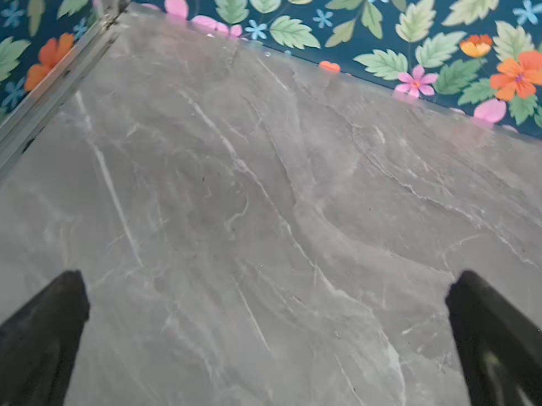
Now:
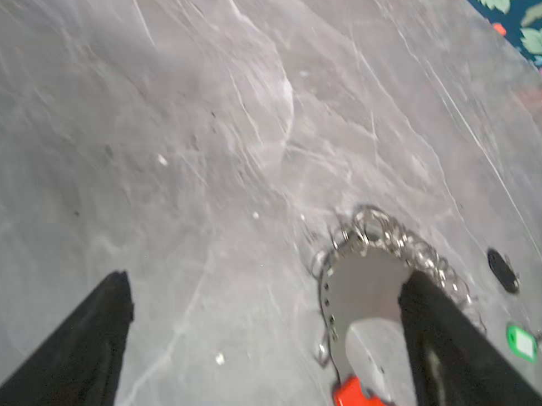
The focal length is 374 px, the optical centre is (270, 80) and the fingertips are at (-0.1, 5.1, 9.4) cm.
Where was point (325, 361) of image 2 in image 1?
out of view
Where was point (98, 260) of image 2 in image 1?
out of view
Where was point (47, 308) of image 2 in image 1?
out of view
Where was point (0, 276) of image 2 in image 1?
out of view
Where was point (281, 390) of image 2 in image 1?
out of view
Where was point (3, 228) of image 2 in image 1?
out of view
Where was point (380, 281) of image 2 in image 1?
out of view
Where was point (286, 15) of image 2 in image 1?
[377, 272]
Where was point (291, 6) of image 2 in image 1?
[379, 260]
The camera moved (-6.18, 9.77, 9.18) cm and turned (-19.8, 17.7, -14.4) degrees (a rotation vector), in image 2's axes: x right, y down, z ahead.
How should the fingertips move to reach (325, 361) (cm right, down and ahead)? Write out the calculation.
Same point in image 1: out of view, so can't triangulate
Estimated depth ≈ 23.8 cm
Right of the camera ≈ 3.5 cm
Down from the camera ≈ 16.8 cm
Offset = (right, down, depth) - fingertips = (3.5, 16.8, 23.8) - (-0.1, 5.1, 9.4) = (3.6, 11.7, 14.4) cm
If I closed now, would that point be between the fingertips? no
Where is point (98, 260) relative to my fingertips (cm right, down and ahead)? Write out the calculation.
Same point in image 1: out of view, so can't triangulate
Estimated depth ≈ 18.4 cm
Right of the camera ≈ -8.4 cm
Down from the camera ≈ 8.3 cm
Offset = (right, down, depth) - fingertips = (-8.4, 8.3, 18.4) - (-0.1, 5.1, 9.4) = (-8.3, 3.2, 9.0) cm
If I closed now, would that point be between the fingertips? no
